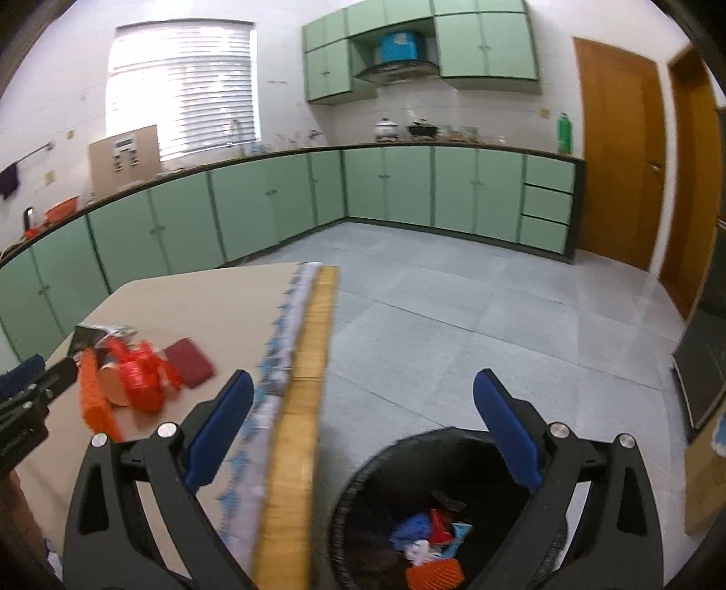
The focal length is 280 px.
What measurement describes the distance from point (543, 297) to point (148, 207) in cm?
231.2

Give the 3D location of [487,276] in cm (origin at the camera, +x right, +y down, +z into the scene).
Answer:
(70.5, -12.1, 151.3)

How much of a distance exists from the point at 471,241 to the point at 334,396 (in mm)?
1673

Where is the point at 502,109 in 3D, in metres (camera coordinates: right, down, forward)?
(1.183, -1.628, 1.788)

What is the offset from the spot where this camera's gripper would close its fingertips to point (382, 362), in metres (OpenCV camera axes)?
(0.059, 0.200, 0.852)

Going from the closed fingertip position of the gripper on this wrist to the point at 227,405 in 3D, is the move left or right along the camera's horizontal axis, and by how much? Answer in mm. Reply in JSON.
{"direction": "left", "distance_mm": 51}

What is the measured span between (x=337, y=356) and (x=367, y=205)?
1831mm

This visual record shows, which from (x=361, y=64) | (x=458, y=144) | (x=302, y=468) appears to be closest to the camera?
(x=302, y=468)

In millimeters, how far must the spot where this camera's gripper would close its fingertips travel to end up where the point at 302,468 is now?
122

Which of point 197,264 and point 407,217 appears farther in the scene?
point 407,217

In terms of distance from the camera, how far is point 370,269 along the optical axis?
1682 millimetres

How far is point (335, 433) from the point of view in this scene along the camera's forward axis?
0.727 metres

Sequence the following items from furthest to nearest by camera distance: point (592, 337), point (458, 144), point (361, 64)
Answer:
point (361, 64) → point (458, 144) → point (592, 337)

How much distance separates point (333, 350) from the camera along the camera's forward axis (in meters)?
1.058

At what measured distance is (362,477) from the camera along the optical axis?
34.9cm

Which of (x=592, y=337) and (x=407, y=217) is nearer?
(x=592, y=337)

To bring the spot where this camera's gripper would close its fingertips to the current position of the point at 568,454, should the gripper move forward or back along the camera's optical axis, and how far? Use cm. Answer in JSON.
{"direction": "back", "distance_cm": 7.8}

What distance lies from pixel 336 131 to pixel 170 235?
2.299 metres

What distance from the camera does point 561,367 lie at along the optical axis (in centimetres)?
84.2

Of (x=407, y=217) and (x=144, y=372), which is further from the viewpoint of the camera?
(x=407, y=217)

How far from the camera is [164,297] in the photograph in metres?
0.426

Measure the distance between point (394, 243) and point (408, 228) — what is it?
1.336 feet

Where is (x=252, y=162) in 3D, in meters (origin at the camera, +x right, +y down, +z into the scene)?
(-0.816, -0.967, 1.712)

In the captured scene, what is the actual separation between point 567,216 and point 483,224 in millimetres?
670

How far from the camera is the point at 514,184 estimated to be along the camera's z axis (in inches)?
64.81

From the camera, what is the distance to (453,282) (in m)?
1.471

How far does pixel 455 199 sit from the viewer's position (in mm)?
1982
